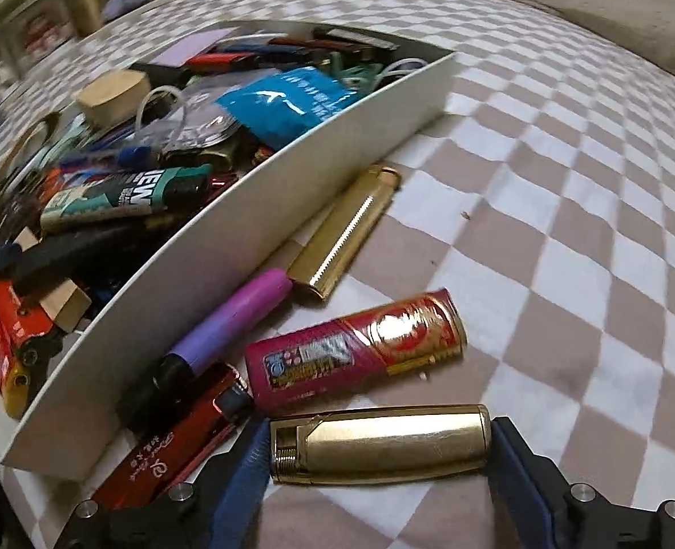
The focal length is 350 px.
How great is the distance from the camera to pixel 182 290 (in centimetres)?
11.6

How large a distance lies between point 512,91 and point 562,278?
0.210 metres

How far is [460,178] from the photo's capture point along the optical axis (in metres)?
0.180

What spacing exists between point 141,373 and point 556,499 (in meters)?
0.136

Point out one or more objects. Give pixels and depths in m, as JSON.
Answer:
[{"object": "purple lighter", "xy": [227, 326], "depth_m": 0.124}, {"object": "gold lighter", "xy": [382, 443], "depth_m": 0.097}, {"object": "red lighter", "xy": [173, 452], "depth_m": 0.099}, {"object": "container", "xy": [242, 223], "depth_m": 0.126}]

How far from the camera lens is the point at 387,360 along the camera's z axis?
0.115m

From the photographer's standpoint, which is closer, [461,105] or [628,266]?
[628,266]

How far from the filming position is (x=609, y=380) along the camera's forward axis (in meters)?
0.109

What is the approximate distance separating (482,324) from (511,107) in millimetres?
206

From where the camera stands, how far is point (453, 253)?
150mm

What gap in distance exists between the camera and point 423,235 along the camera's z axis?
0.515 feet

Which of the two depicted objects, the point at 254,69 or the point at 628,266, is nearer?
the point at 628,266

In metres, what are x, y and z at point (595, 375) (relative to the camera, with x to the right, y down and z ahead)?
(0.105, 0.038, 0.112)

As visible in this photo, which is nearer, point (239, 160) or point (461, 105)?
point (239, 160)

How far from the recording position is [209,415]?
108 mm

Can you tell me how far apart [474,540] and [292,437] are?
0.069m

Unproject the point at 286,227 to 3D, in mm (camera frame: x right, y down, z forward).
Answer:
(-22, -20, 152)

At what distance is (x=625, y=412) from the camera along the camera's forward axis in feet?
0.328
